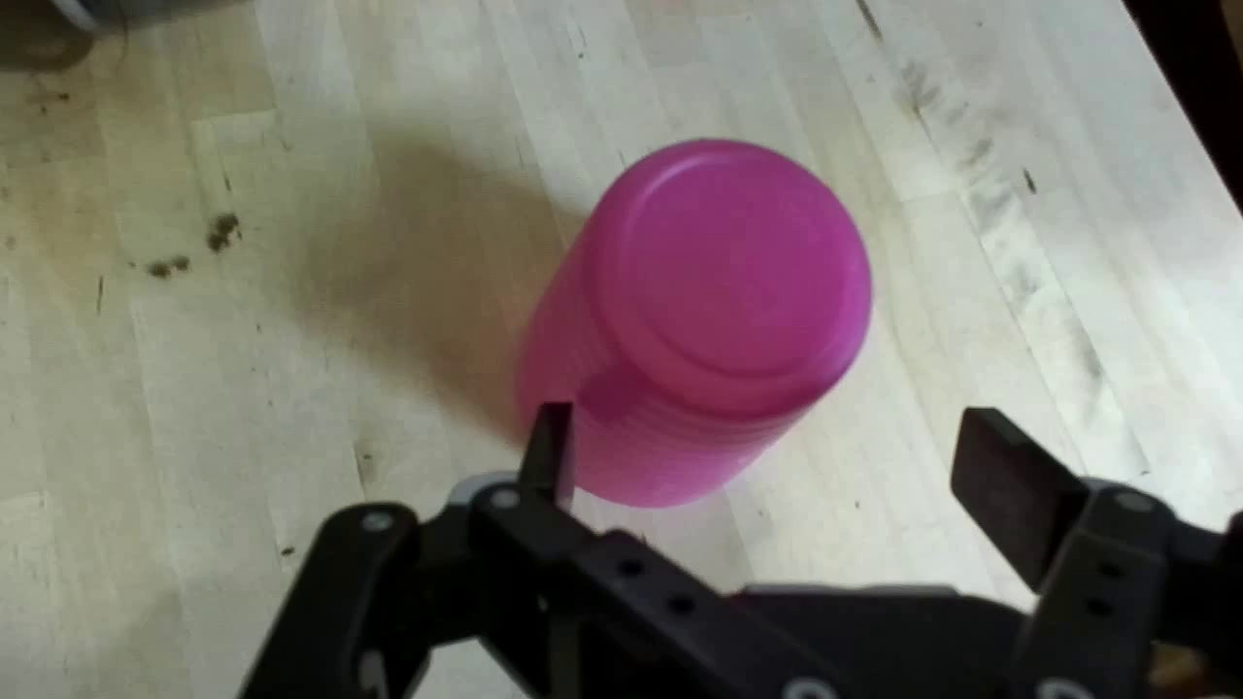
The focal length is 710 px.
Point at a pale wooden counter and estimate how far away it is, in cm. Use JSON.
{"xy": [146, 417], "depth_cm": 18.4}
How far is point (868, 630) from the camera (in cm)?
8.9
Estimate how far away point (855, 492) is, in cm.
21.4
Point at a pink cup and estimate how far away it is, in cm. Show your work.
Position in the image: (729, 272)
Endpoints: (590, 216), (788, 428)
Size in the image = √((788 − 590)² + (428 − 216)²) = 290 px
True size ≈ 5.8 cm
Distance from the camera = focal length × true size ÷ size in the image = 710 × 5.8 ÷ 290 = 14.2 cm
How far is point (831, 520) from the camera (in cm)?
21.1
